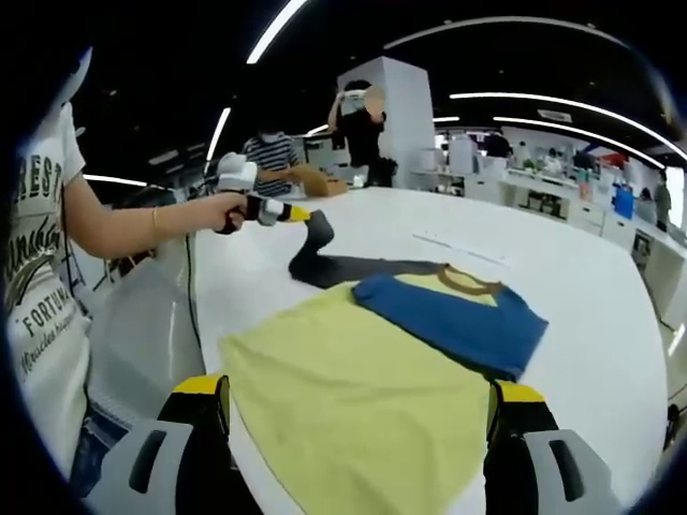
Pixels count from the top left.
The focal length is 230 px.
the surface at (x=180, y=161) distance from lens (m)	3.68
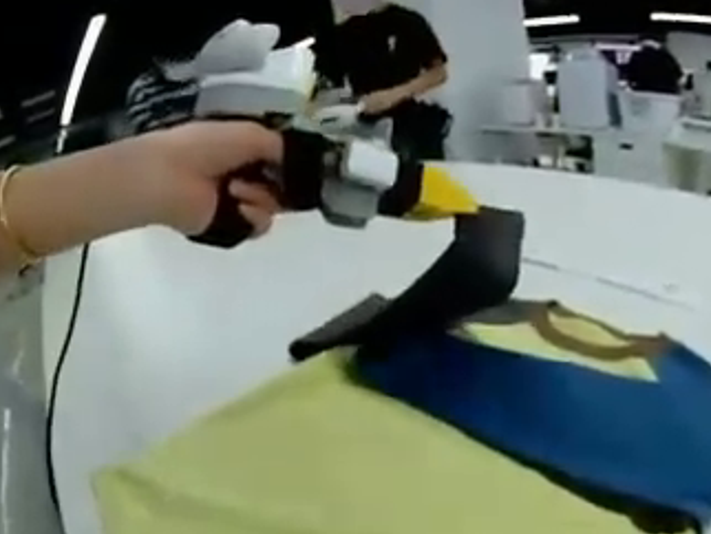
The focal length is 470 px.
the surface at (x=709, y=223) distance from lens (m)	0.64
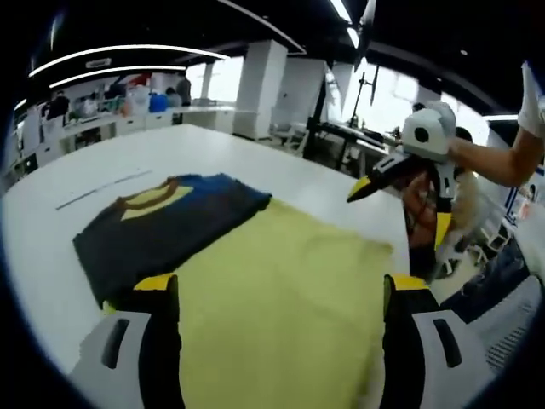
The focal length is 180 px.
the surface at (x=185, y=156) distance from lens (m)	0.47
